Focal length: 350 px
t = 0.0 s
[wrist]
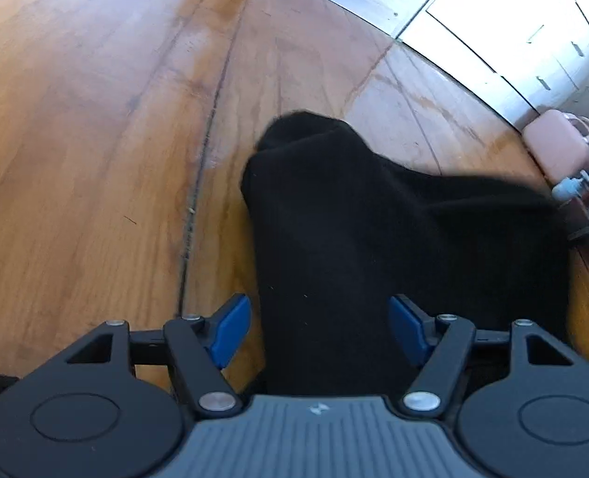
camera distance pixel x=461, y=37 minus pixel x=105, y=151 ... 25.9 inches.
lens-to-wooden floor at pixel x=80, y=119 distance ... 7.4 inches.
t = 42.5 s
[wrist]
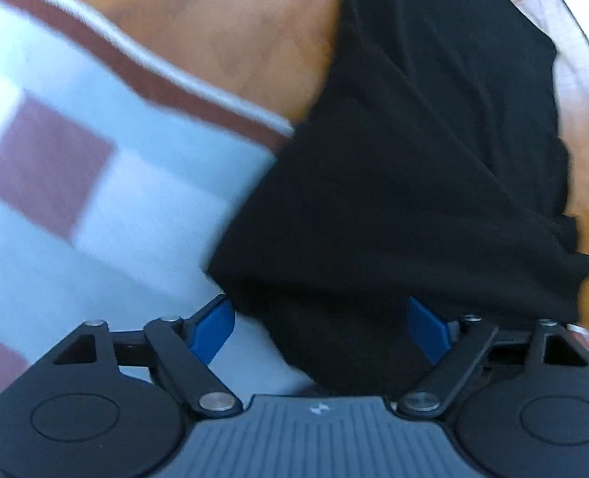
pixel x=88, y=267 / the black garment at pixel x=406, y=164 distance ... 6.3 inches.
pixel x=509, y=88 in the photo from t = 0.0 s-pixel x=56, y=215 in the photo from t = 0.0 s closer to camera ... Pixel x=56, y=215 in the photo from t = 0.0 s.
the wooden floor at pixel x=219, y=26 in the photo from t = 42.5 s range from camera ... 6.0 inches.
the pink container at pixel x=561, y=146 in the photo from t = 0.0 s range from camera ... 37.5 inches.
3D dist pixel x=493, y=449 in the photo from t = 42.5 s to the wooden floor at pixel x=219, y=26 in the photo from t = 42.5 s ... 7.7 inches.
